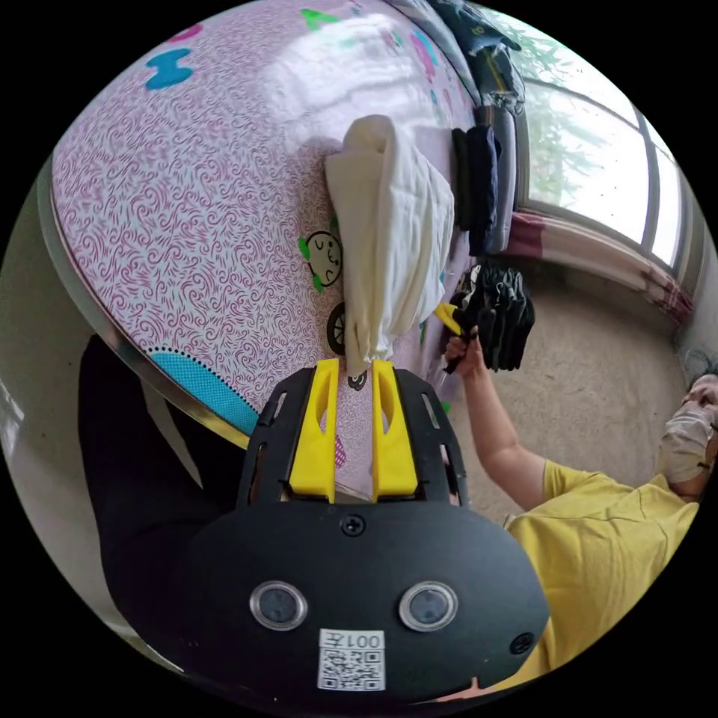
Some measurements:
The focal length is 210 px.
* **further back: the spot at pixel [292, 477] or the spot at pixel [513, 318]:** the spot at pixel [513, 318]
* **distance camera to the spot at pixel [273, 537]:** 4.1 cm
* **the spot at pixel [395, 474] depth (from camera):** 6.6 cm
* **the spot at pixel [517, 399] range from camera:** 84.8 cm
